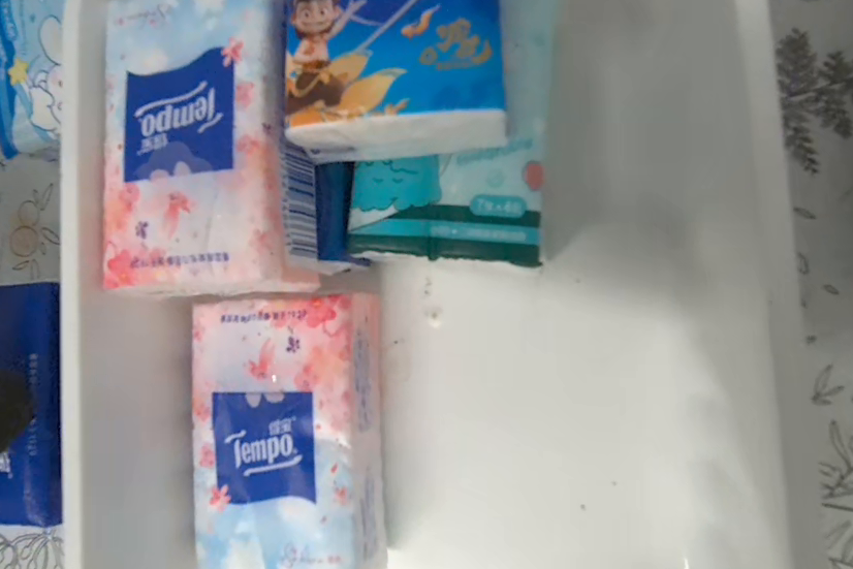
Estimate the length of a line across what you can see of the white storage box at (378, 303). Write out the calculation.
Physical size ≈ 16.2 cm
Edge pixels: (62, 326), (794, 273)
Size in the image = sqrt((794 - 62)^2 + (326 - 273)^2) = 734 px
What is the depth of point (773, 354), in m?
0.129
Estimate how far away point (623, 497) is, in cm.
19.0
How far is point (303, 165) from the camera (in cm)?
17.7
